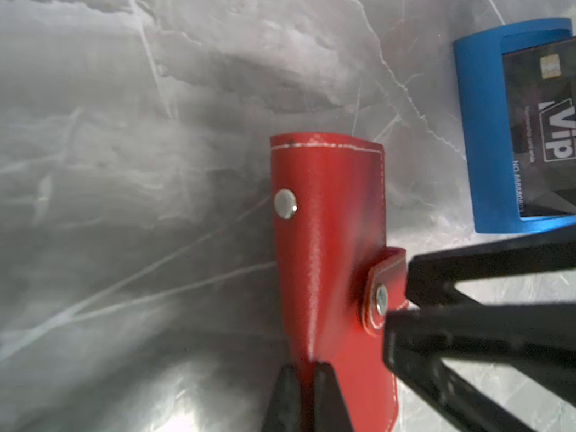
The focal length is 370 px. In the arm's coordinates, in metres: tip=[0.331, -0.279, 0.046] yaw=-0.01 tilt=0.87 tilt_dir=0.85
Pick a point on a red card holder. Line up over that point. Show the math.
Red card holder: at (337, 259)
Going straight down, the gripper lands at: (244, 354)
Gap right in the picture ≈ 0.009 m
Gap up in the picture ≈ 0.029 m
Picture right, in the arm's axes = (cos(yaw), sin(yaw)) = (cos(-0.01), sin(-0.01)) = (1.000, -0.010)
Picture up, in the arm's axes = (-sin(yaw), cos(yaw)) = (0.010, 1.000)
Move = gap right · picture right + gap up · picture up = 0.009 · (1.000, -0.010) + 0.029 · (0.010, 1.000) = (0.009, 0.029) m
Goal = tip + move = (0.331, -0.279) + (0.009, 0.029) = (0.340, -0.250) m
Distance to move = √(0.009² + 0.029²) = 0.030 m
Lined up to begin with (within 0.02 m)? 0.030 ≥ 0.02, so no
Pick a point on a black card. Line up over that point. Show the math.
Black card: at (563, 101)
Going straight down, the gripper lands at: (244, 354)
Gap right in the picture ≈ 0.160 m
Gap up in the picture ≈ 0.101 m
Picture right, in the arm's axes = (cos(yaw), sin(yaw)) = (cos(-0.01), sin(-0.01)) = (1.000, -0.010)
Picture up, in the arm's axes = (-sin(yaw), cos(yaw)) = (0.010, 1.000)
Move = gap right · picture right + gap up · picture up = 0.160 · (1.000, -0.010) + 0.101 · (0.010, 1.000) = (0.161, 0.099) m
Goal = tip + move = (0.331, -0.279) + (0.161, 0.099) = (0.492, -0.180) m
Distance to move = √(0.161² + 0.099²) = 0.189 m
Lined up to begin with (within 0.02 m)? 0.189 ≥ 0.02, so no
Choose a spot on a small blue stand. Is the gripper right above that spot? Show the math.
Small blue stand: at (483, 49)
Going straight down, the gripper lands at: (244, 354)
Gap right in the picture ≈ 0.132 m
Gap up in the picture ≈ 0.130 m
Picture right, in the arm's axes = (cos(yaw), sin(yaw)) = (cos(-0.01), sin(-0.01)) = (1.000, -0.010)
Picture up, in the arm's axes = (-sin(yaw), cos(yaw)) = (0.010, 1.000)
Move = gap right · picture right + gap up · picture up = 0.132 · (1.000, -0.010) + 0.130 · (0.010, 1.000) = (0.133, 0.129) m
Goal = tip + move = (0.331, -0.279) + (0.133, 0.129) = (0.464, -0.150) m
Distance to move = √(0.133² + 0.129²) = 0.185 m
Lined up (within 0.02 m)? 0.185 ≥ 0.02, so no
